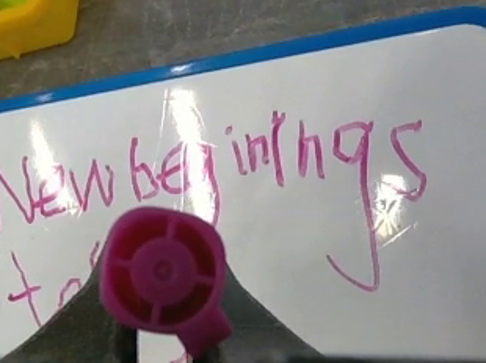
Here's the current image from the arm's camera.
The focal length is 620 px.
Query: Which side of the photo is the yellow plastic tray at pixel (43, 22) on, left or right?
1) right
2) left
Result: 2)
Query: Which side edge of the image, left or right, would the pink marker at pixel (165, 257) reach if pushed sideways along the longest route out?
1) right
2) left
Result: 1)
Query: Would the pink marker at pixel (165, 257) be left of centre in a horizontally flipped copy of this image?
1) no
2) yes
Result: 1)
